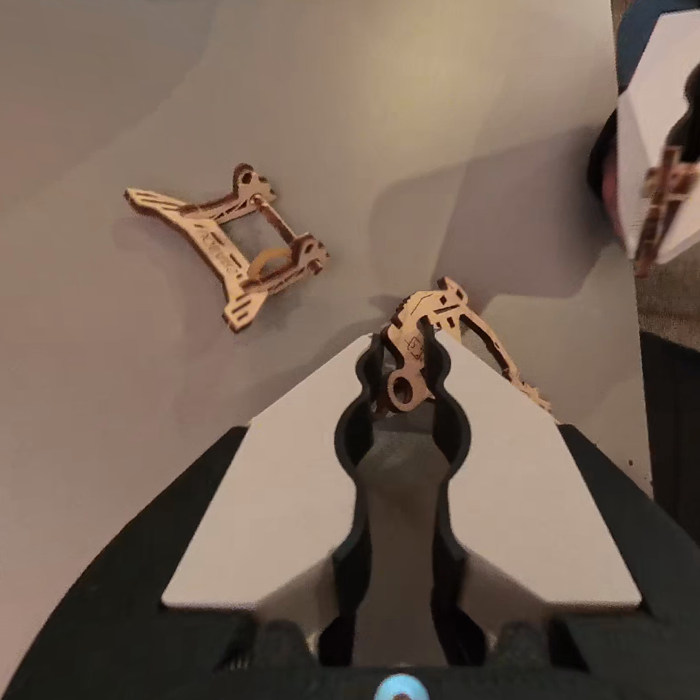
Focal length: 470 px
The estimated depth of the grey table seen at (30,369) from the camera is 15 cm.
distance from the partly built wooden stand seen at (234,245) to the grey table seen at (30,369) is roughly 7 cm
Judging by eye, the partly built wooden stand seen at (234,245) is 17 cm from the camera.
Of the spot at pixel (666,52) and the spot at pixel (506,609), nearest the camera position is the spot at pixel (506,609).
The camera is separated from the spot at pixel (186,451) by 15 cm.
In this image, the depth of the spot at pixel (367,54) is roughly 20 cm.
